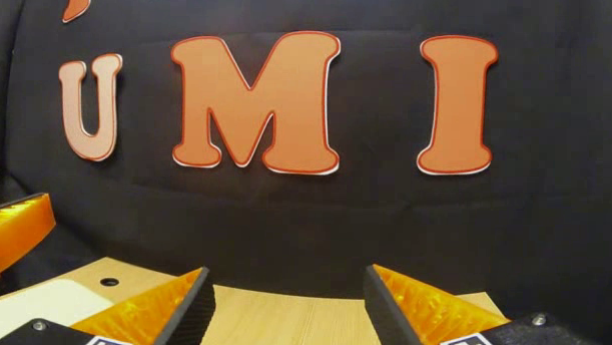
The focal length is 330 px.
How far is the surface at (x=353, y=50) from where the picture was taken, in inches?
It's 22.5 in away.
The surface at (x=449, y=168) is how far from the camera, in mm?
Depth: 595 mm.
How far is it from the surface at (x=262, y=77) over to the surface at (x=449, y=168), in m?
0.425 m
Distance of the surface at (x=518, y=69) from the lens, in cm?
About 51.8 cm.
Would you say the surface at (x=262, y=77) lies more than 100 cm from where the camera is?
No.
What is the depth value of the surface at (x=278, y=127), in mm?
Depth: 624 mm.
